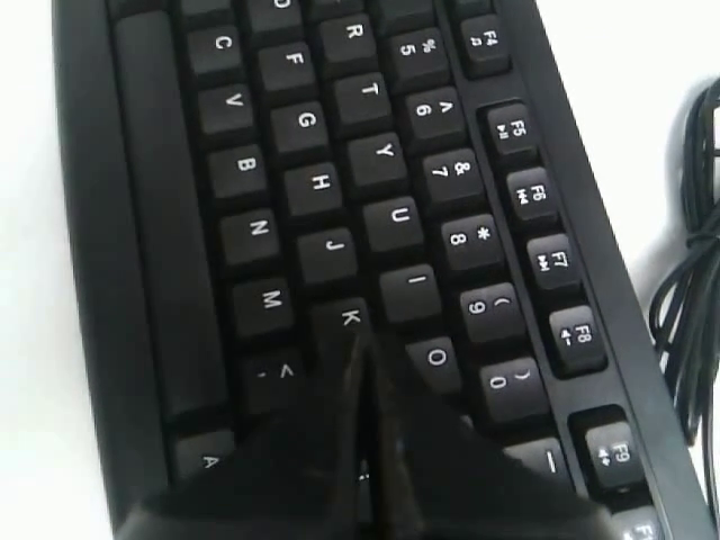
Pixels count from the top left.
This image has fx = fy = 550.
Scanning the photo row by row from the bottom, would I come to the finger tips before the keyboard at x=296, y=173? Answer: yes
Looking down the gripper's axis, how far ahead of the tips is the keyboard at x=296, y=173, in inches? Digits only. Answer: 2.0
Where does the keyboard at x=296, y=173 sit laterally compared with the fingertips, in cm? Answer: left: 1.8
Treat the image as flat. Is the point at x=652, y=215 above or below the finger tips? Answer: above
